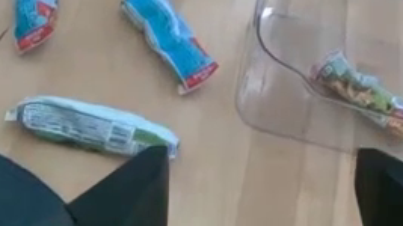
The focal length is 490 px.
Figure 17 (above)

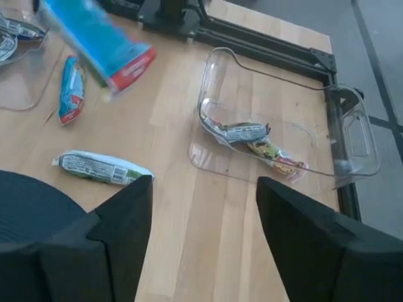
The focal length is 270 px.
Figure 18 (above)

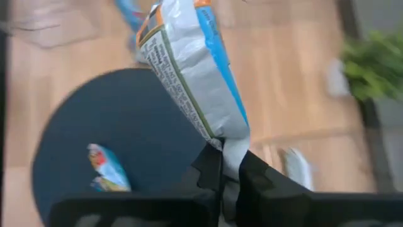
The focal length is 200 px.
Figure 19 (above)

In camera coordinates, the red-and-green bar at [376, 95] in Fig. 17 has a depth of 0.463 m.
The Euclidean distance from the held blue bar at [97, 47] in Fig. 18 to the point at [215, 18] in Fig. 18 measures 0.514 m.
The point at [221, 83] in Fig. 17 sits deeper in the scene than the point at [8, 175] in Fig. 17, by 0.086 m.
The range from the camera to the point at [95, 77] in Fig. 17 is 0.433 m.
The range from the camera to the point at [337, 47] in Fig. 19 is 0.421 m.
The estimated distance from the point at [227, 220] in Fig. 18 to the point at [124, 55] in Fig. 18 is 0.292 m.
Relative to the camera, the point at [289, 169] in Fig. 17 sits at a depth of 0.426 m.
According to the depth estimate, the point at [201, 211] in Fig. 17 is 0.390 m from the camera.
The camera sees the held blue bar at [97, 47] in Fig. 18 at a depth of 0.158 m.
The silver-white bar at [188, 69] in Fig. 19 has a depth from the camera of 0.079 m.
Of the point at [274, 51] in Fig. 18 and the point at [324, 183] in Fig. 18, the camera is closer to the point at [324, 183] in Fig. 18.
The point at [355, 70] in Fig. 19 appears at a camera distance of 0.312 m.
